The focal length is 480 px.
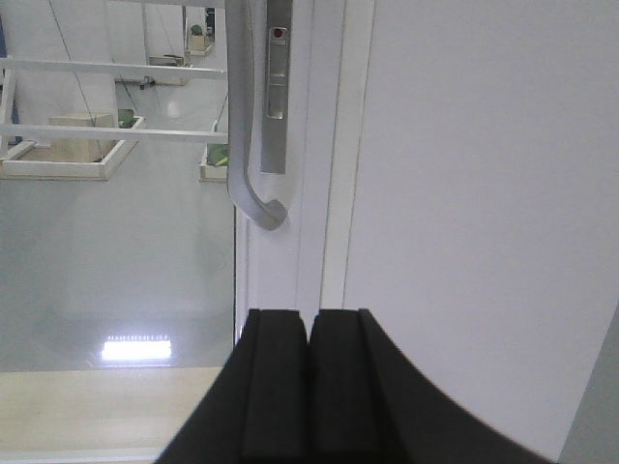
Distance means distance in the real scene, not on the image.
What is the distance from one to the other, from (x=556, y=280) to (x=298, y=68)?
0.442 m

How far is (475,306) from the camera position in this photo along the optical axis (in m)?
0.650

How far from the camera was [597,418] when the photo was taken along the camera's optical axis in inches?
28.87

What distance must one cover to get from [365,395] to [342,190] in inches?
18.89

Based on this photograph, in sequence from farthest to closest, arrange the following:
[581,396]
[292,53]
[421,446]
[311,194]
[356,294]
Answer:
1. [581,396]
2. [356,294]
3. [311,194]
4. [292,53]
5. [421,446]

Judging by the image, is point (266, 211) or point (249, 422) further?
point (266, 211)

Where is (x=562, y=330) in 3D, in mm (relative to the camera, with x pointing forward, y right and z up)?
(678, 356, -158)

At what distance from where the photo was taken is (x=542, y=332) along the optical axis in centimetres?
67.6

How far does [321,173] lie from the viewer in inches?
21.35

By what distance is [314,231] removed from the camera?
0.572 meters

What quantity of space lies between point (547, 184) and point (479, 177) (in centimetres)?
8.8

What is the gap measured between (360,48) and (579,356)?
21.37 inches

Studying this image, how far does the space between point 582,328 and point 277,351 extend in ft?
2.349

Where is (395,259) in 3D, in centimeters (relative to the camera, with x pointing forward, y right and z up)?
(60.9, 11.1, -5.4)

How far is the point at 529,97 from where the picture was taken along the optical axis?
0.543 meters

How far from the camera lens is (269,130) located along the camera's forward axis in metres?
0.515

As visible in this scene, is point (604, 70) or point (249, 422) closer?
point (249, 422)

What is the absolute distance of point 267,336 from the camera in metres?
0.099

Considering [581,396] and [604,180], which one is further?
[581,396]

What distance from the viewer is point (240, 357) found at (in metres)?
0.094

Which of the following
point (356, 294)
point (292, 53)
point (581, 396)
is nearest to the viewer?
point (292, 53)

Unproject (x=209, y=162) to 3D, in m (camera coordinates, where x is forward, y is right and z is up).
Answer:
(0.580, -0.119, 0.065)
